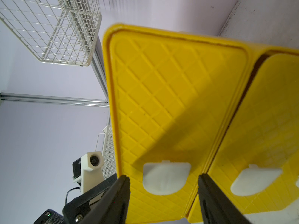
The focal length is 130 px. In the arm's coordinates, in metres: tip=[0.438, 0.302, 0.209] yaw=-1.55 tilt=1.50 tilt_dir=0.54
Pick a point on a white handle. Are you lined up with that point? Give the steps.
White handle: pixel (166, 180)
Where the gripper would land if lowered vertically: (179, 181)
Gap right in the picture ≈ -0.001 m
Gap up in the picture ≈ 0.000 m
Picture right, in the arm's axes = (cos(yaw), sin(yaw)) = (cos(-1.55), sin(-1.55)) = (0.021, -1.000)
Picture up, in the arm's axes = (-sin(yaw), cos(yaw)) = (1.000, 0.021)
Move = gap right × picture right + gap up × picture up = -0.001 × (0.021, -1.000) + 0.000 × (1.000, 0.021) = (0.000, 0.001) m
Goal = tip + move = (0.438, 0.302) + (0.000, 0.001) = (0.438, 0.303) m
Distance to move = √(0.000² + 0.001²) = 0.001 m
Lined up (within 0.02 m)? 0.001 < 0.02, so yes
